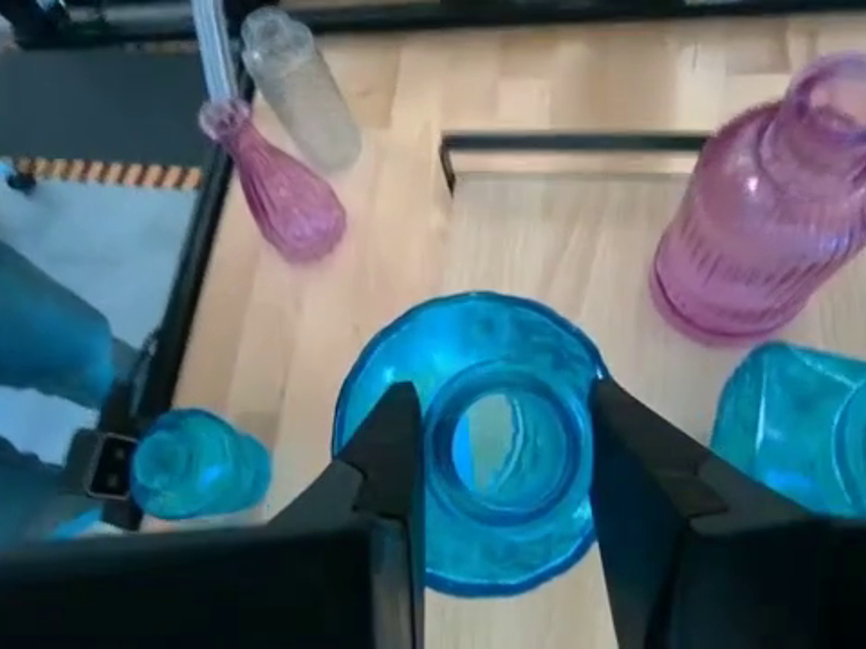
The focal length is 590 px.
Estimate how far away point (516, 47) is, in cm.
52.7
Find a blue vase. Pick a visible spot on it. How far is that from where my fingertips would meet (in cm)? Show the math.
Where the fingertips would meet: pixel (494, 421), depth ≈ 10.9 cm
Blue vase: pixel (493, 449), depth ≈ 10.7 cm
Forward = object depth - fingertip depth = 10.7 - 10.9 = -0.2 cm
Right of the fingertips ≈ 0.0 cm
Down from the fingertips ≈ 0.5 cm
Distance = √(forward² + right² + down²) = √((-0.2)² + 0.0² + 0.5²) = 0.5 cm
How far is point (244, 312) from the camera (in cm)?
48.7
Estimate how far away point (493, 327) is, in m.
0.11
